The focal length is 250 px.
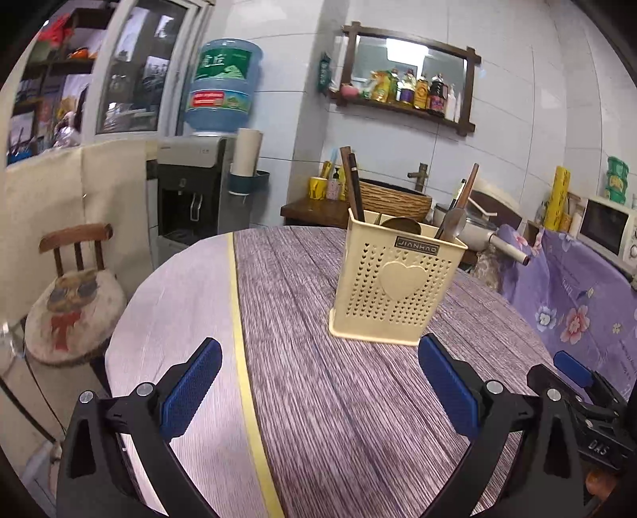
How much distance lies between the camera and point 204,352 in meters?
0.092

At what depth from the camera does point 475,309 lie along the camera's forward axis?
16.73 inches

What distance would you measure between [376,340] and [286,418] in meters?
0.163

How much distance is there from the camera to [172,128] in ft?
2.580

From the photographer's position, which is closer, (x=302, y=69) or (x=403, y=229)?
(x=403, y=229)

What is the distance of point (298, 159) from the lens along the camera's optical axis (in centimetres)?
95.8

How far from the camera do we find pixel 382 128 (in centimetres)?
109.4

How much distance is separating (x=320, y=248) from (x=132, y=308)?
41.8 cm

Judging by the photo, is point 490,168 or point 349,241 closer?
point 349,241

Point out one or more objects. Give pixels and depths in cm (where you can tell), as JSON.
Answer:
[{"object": "cream perforated utensil holder", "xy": [393, 285], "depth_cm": 26.9}, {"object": "wooden chair", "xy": [71, 295]}, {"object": "round table", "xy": [318, 398], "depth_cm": 21.7}, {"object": "wooden-handled spoon", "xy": [457, 215], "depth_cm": 26.3}, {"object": "water dispenser", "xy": [198, 187]}]

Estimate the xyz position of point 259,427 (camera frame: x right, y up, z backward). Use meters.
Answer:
(-0.052, -0.141, -0.177)

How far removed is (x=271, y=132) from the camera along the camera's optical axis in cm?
87.0

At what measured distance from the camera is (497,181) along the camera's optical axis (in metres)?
1.014

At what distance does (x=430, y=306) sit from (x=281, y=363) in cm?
19.3

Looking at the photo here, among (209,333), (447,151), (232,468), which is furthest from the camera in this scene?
(447,151)

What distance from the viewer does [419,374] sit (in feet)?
0.861

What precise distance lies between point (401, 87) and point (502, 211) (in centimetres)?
76.7

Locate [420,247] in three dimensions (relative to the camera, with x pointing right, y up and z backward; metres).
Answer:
(0.109, 0.021, -0.246)
